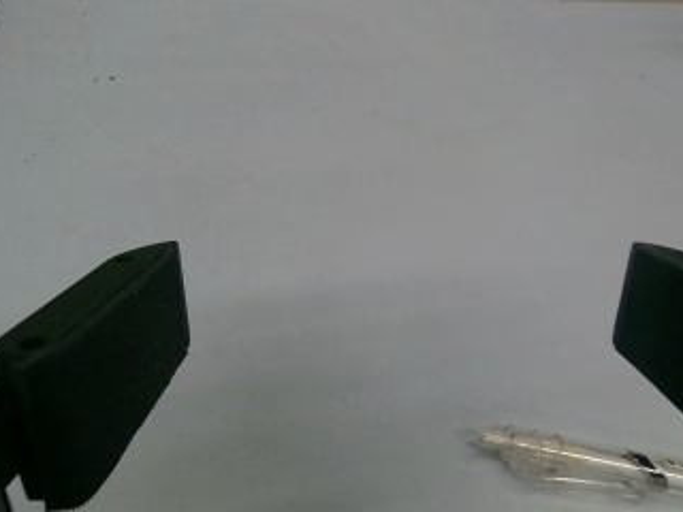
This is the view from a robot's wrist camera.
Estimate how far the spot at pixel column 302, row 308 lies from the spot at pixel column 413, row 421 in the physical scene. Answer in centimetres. 6.1 centimeters or so.
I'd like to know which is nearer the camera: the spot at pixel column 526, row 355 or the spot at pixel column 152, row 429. That's the spot at pixel column 152, row 429.
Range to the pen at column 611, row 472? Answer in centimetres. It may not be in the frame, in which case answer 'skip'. The camera is 16.1 centimeters from the pen at column 611, row 472.
